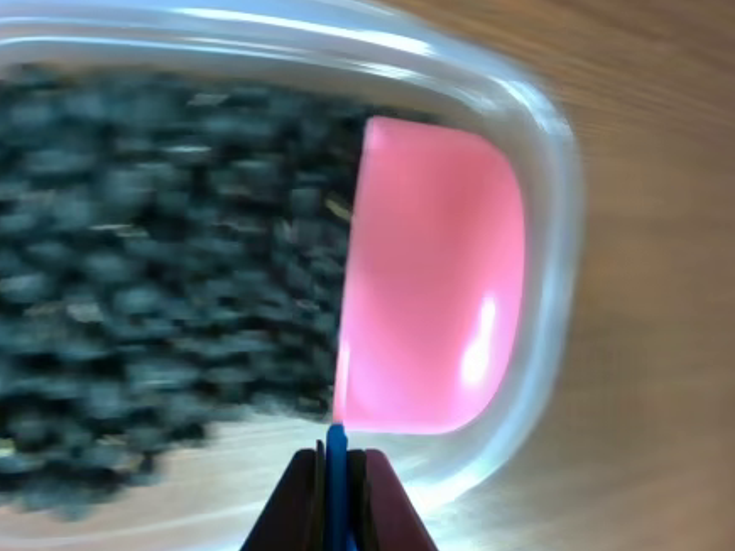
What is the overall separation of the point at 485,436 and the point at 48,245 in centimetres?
20.6

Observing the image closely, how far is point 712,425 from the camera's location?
376 mm

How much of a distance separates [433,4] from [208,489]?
193mm

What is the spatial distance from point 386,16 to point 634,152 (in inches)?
6.00

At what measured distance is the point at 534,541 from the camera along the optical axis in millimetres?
304

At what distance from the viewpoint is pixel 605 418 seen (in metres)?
0.31

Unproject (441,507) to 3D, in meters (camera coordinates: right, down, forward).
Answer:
(0.035, 0.109, 0.259)

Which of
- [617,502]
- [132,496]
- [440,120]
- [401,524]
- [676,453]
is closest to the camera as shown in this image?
[401,524]

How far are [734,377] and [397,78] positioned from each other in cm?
32.6

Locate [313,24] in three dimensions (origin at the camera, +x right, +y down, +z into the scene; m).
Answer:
(-0.018, -0.081, 0.175)

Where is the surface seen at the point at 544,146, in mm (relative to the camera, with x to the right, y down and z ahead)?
(76, -56, 241)

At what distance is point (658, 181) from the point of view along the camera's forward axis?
28.7 cm

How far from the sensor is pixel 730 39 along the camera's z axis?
0.29m

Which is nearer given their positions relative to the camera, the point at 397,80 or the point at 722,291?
the point at 397,80

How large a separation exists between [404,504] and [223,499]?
14.8 centimetres

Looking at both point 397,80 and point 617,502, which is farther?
point 617,502

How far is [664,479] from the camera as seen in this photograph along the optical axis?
0.36 m

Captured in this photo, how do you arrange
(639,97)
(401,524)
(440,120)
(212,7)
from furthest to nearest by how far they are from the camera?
(639,97)
(440,120)
(212,7)
(401,524)

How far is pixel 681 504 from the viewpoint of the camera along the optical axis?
0.38 meters

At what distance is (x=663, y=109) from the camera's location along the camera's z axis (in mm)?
276

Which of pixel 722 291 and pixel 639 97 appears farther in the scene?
pixel 722 291

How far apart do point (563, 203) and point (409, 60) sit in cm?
10.4

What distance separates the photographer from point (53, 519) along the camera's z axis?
16.9cm
